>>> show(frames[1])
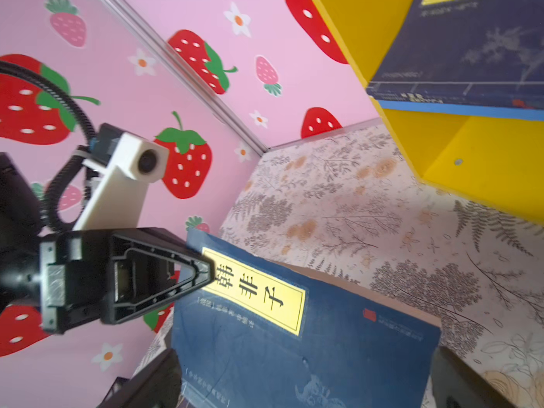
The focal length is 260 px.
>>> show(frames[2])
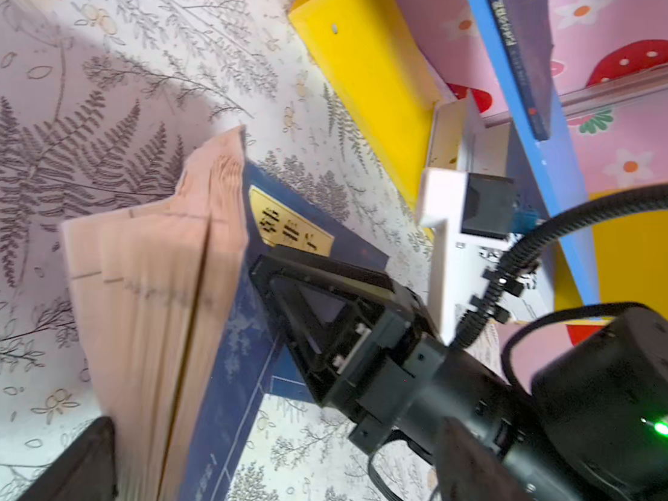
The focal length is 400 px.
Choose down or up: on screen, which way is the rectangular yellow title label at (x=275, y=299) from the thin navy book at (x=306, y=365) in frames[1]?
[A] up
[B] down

A

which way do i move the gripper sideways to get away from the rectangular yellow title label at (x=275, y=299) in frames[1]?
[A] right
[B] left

A

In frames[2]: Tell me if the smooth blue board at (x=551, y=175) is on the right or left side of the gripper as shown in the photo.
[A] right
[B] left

A

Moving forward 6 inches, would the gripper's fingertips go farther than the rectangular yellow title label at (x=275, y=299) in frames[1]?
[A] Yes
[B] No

A

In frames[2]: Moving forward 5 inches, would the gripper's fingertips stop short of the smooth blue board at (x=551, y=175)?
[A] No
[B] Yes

B

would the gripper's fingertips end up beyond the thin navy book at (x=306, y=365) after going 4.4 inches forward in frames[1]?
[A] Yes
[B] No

A

